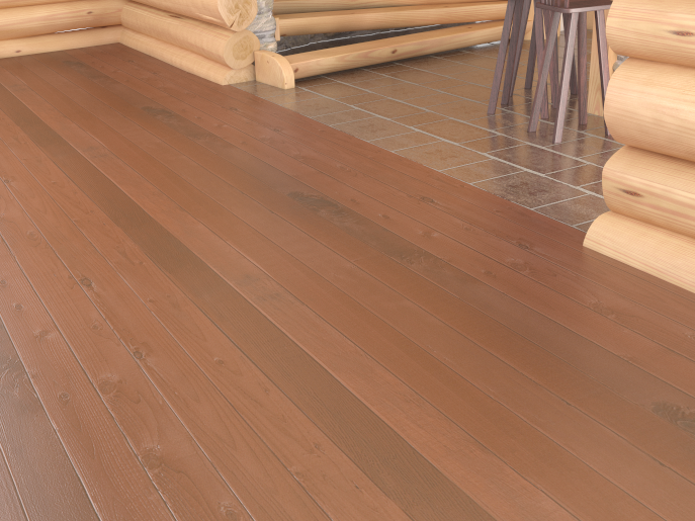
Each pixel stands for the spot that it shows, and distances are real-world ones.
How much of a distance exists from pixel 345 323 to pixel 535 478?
117 centimetres

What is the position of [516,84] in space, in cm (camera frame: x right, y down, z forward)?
(139, -146, 750)

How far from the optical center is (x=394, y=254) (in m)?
4.32

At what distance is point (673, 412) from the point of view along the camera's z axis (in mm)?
3050

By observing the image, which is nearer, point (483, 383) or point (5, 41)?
point (483, 383)

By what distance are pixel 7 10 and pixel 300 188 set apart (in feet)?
20.0

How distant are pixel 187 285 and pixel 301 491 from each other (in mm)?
1592

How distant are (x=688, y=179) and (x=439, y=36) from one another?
5.07m

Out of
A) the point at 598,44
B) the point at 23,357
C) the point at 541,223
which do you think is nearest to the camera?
the point at 23,357

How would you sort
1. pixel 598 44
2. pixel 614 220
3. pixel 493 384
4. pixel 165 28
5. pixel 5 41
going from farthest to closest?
pixel 5 41
pixel 165 28
pixel 598 44
pixel 614 220
pixel 493 384

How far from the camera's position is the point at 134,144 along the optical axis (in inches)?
247

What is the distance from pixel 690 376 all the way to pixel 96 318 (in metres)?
2.34

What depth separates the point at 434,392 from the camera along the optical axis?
3191mm

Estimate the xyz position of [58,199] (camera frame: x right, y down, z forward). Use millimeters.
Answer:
(-1720, -360, 5225)

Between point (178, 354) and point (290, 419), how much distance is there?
2.15 feet

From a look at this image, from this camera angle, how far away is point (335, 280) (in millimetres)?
4065

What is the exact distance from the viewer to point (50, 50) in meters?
9.97

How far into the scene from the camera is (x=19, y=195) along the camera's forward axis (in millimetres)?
5318

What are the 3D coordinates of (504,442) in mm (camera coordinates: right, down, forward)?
(496, 578, 2910)

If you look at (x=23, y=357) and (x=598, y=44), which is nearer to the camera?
(x=23, y=357)

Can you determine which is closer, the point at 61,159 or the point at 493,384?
the point at 493,384

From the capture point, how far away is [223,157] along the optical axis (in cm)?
590

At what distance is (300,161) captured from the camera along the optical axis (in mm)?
5754
